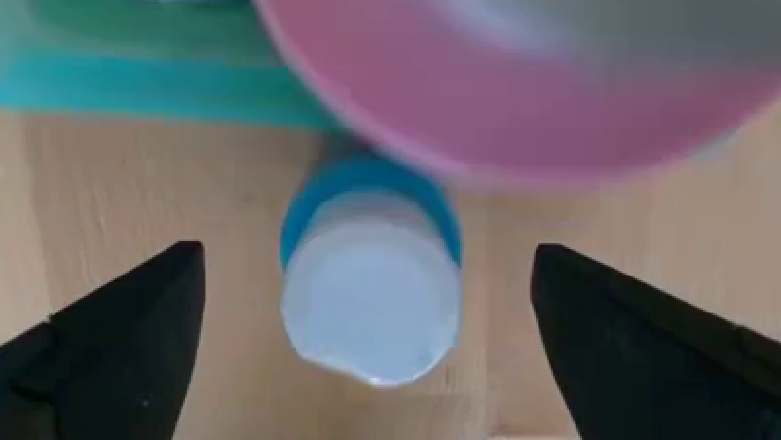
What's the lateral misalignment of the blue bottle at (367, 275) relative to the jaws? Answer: 3 millimetres to the left
